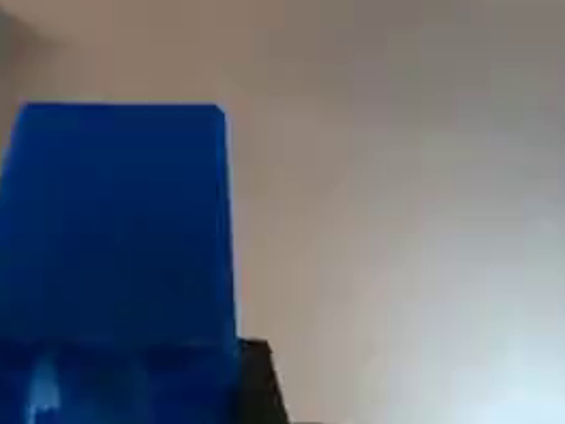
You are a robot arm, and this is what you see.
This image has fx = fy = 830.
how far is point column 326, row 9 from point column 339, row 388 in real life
Roughly 21.4 centimeters.
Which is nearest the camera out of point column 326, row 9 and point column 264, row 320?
Point column 326, row 9 is nearer the lens.
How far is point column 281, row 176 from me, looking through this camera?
Roughly 35.6 centimeters.
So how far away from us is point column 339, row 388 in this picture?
Looks like 44.4 centimeters.
